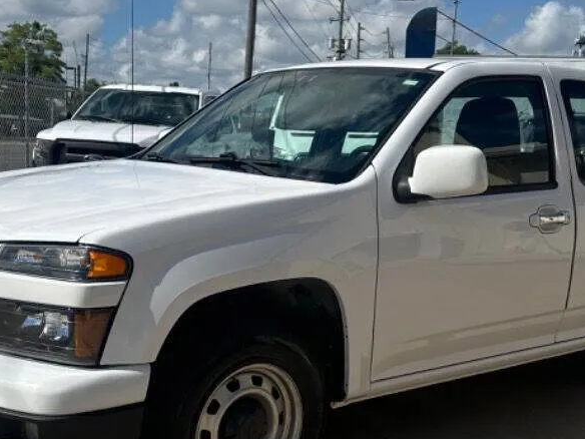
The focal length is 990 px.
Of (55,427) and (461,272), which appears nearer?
(55,427)

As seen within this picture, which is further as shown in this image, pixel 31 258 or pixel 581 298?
pixel 581 298

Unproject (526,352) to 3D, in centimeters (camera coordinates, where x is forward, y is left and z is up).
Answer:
(480, -113, -64)

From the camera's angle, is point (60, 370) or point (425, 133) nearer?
point (60, 370)

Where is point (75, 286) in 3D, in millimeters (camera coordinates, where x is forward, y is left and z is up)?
(3214, 706, -217)

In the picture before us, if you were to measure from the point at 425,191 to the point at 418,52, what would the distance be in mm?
14900

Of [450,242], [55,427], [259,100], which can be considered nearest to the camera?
[55,427]

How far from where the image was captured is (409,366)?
424 centimetres

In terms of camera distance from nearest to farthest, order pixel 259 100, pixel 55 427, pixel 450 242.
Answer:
1. pixel 55 427
2. pixel 450 242
3. pixel 259 100

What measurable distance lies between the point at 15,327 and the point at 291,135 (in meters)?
1.67

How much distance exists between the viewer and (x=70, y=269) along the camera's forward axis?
3.26 meters

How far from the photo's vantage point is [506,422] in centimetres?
532

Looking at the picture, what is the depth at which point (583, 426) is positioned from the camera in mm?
5288

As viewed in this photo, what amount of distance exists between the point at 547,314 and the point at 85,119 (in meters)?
8.30

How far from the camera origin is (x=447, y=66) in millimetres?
4583

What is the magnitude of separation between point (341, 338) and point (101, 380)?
110 centimetres

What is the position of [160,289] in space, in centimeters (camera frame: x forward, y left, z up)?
(334, 45, -24)

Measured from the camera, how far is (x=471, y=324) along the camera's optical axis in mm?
4419

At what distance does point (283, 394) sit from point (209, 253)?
2.39ft

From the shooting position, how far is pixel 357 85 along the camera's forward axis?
467 cm

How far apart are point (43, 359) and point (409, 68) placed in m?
2.26

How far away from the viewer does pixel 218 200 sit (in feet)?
12.0

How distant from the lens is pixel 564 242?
4.77 m
